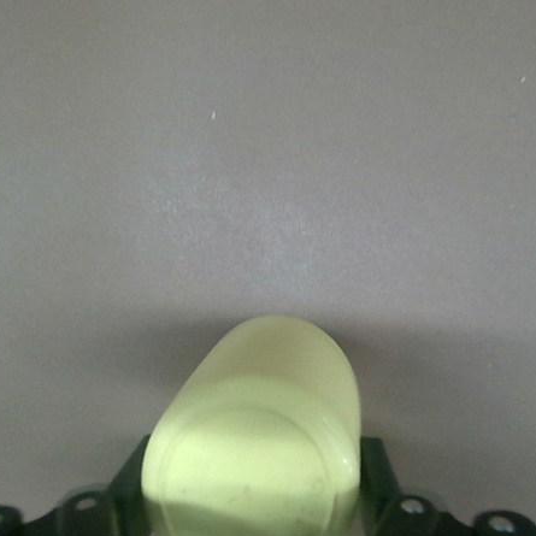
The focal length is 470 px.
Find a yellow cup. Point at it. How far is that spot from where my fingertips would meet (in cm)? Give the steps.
Where the fingertips would meet: pixel (266, 460), depth: about 16.4 cm
Yellow cup: pixel (249, 470), depth: about 11.4 cm
Forward = object depth - fingertip depth = 11.4 - 16.4 = -5.0 cm
Right of the fingertips: about -0.1 cm
Down from the fingertips: about -1.6 cm
Total distance = sqrt(forward^2 + right^2 + down^2) = sqrt((-5.0)^2 + (-0.1)^2 + (-1.6)^2) = 5.3 cm
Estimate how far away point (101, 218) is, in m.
0.199
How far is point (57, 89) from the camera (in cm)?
20.0
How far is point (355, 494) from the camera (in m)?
0.119
